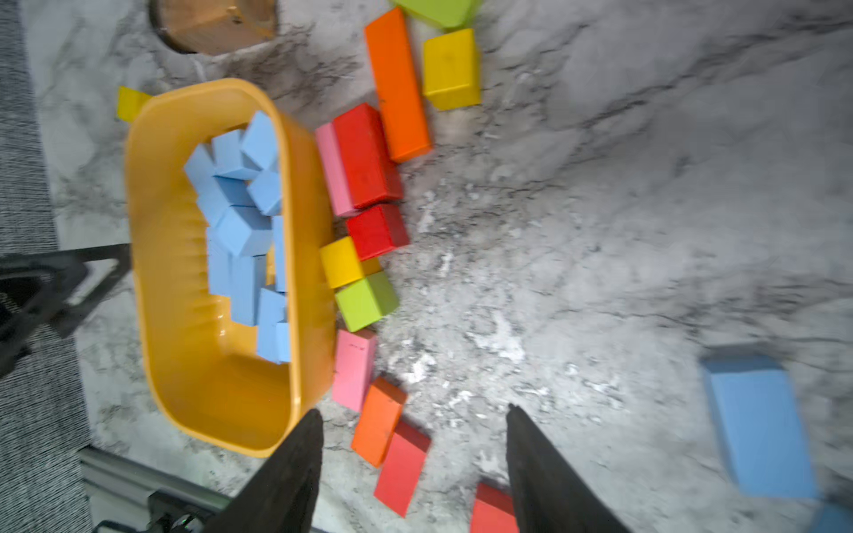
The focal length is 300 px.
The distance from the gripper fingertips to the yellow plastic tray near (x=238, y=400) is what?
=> 261 millimetres
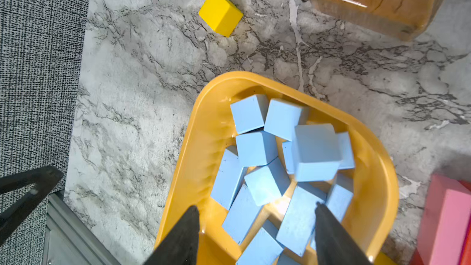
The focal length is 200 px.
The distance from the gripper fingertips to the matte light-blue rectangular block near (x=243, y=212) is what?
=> 139 millimetres
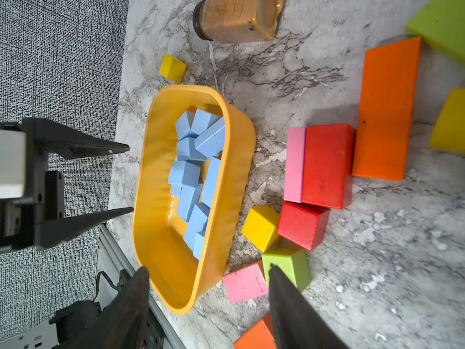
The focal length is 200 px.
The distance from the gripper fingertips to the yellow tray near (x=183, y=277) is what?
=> 209 millimetres
